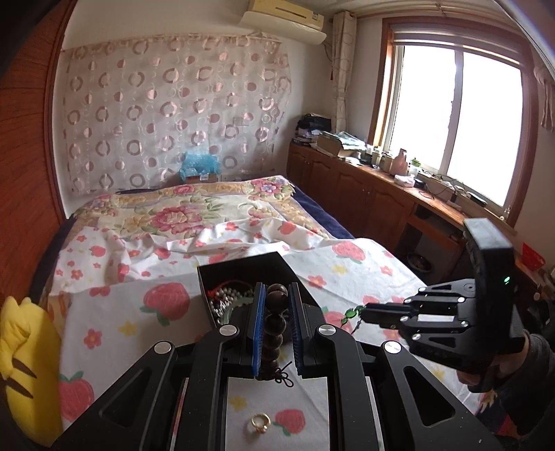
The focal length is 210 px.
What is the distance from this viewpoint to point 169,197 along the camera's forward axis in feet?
3.843

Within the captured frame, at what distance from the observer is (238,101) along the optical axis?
5.619ft

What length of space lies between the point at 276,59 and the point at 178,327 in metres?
2.315

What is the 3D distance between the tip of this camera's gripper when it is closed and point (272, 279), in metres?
0.222

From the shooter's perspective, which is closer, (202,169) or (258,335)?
(258,335)

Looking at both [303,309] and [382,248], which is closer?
[303,309]

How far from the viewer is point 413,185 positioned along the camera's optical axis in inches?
51.26

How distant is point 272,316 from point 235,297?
0.203 meters

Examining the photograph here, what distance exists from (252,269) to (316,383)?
194 mm

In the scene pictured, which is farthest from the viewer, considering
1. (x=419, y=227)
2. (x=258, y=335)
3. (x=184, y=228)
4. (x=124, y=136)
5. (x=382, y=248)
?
(x=124, y=136)

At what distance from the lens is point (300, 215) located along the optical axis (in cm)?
119.3

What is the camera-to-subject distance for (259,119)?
6.232ft

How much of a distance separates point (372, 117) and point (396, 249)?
4.205 ft

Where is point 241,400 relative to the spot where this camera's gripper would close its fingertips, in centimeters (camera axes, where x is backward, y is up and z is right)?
(-5.6, -15.1, -4.0)

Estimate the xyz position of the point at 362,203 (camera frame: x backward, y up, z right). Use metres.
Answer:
(-1.537, 0.251, 0.654)

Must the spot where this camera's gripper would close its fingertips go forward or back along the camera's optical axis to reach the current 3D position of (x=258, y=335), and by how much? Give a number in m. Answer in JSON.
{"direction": "back", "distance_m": 0.050}

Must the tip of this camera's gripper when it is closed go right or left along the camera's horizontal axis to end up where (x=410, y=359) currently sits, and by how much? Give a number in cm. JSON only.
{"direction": "right", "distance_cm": 4.8}

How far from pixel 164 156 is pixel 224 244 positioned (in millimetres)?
1422

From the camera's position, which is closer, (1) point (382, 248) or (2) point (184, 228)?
(1) point (382, 248)

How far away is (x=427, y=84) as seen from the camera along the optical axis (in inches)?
45.97

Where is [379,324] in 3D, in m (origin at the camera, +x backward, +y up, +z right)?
(-0.184, -0.088, 0.102)

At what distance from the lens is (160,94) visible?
1349 millimetres

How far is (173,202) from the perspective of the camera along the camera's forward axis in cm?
113.7

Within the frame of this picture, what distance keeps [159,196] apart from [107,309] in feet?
3.576

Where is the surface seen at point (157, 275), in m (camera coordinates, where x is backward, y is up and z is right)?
(-0.641, -0.136, -0.409)

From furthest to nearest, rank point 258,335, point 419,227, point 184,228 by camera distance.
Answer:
point 419,227 → point 184,228 → point 258,335

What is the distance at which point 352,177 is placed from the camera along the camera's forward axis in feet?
5.178
